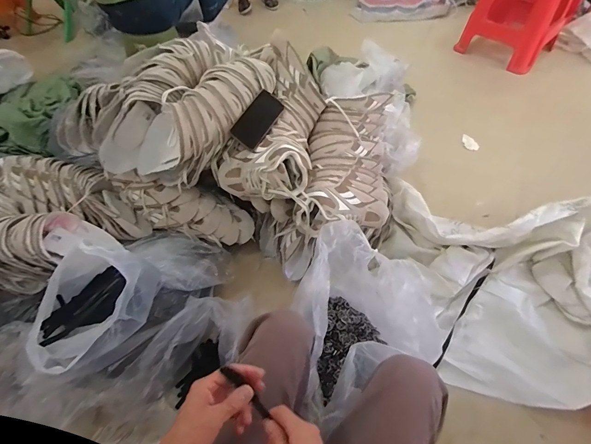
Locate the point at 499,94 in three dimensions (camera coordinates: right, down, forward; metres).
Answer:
(1.063, -0.664, 1.730)

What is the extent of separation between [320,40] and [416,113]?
89.7cm

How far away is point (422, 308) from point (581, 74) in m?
1.820

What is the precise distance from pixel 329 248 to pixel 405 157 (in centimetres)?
60.8

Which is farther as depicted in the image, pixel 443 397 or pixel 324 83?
pixel 324 83

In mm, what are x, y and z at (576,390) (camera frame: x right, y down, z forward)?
(695, 415, 817)

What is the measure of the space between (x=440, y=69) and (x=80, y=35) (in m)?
2.214

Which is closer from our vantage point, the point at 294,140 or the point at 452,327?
the point at 294,140

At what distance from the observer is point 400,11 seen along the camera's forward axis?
2143 mm

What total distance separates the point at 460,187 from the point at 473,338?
0.608 metres

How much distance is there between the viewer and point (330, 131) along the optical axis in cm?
91.8

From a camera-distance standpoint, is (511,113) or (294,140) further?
(511,113)

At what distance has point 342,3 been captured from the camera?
223.0 centimetres

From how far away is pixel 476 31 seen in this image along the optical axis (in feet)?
5.772

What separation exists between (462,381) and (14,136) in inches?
77.90

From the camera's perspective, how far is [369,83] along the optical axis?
4.710 feet

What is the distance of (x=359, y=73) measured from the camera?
1.423 metres

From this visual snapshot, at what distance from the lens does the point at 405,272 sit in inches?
27.10

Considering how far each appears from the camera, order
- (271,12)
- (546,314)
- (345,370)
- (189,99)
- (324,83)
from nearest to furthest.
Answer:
1. (345,370)
2. (189,99)
3. (546,314)
4. (324,83)
5. (271,12)

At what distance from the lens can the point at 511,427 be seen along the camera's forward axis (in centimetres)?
83.7

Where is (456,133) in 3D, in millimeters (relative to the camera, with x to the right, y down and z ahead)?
(716, -394, 1471)

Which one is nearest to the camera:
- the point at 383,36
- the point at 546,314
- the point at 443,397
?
the point at 443,397

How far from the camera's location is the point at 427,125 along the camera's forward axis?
1.481 metres
